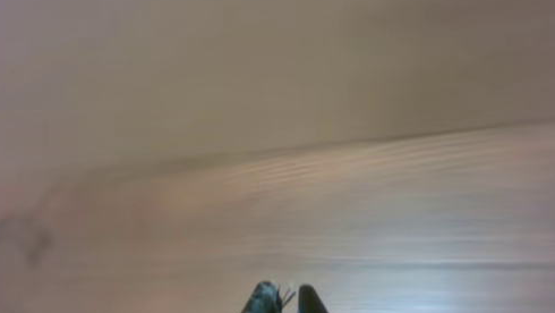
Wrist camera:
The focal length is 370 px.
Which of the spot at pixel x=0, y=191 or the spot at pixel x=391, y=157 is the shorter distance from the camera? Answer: the spot at pixel x=391, y=157
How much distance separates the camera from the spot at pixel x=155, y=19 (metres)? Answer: 0.369 m
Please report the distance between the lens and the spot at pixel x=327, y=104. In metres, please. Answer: 0.452 m
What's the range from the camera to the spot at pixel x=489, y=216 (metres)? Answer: 0.404 m
